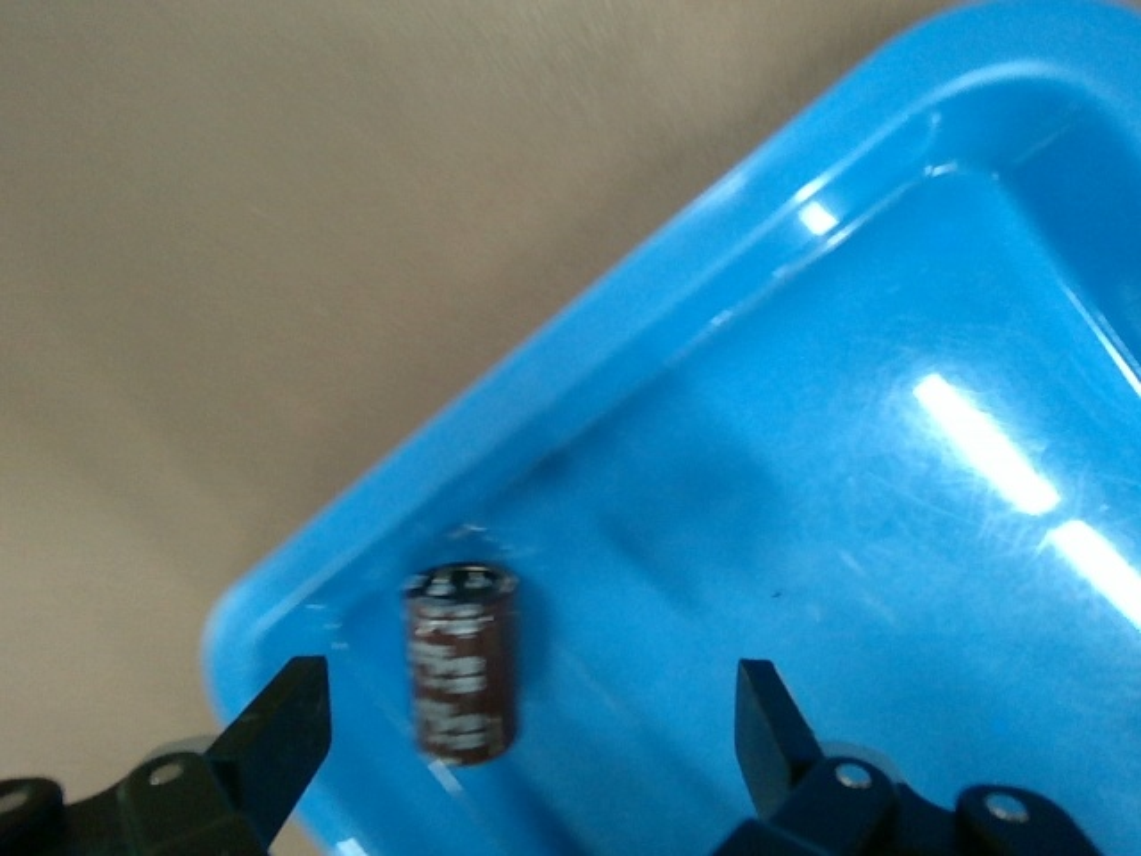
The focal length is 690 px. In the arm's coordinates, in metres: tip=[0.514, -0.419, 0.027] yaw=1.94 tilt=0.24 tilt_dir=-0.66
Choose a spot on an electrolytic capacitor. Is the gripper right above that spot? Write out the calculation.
Electrolytic capacitor: at (460, 662)
Spot straight below the gripper: (561, 635)
Gap right in the image ≈ -0.019 m
Gap up in the image ≈ 0.006 m, after correcting for the viewing angle (in raw pixels, the point is below the landing spot)
Image right, in the arm's axes = (cos(yaw), sin(yaw)) = (cos(1.94), sin(1.94)) = (-0.361, 0.933)
Image up, in the arm's axes = (-sin(yaw), cos(yaw)) = (-0.933, -0.361)
Move = gap right × image right + gap up × image up = -0.019 × (-0.361, 0.933) + 0.006 × (-0.933, -0.361) = (0.001, -0.020) m
New position = tip + move = (0.514, -0.419) + (0.001, -0.020) = (0.515, -0.439) m
Length of the move = √(0.001² + (-0.020)²) = 0.02002 m
Lined up (within 0.02 m)? 0.02002 ≥ 0.02, so no
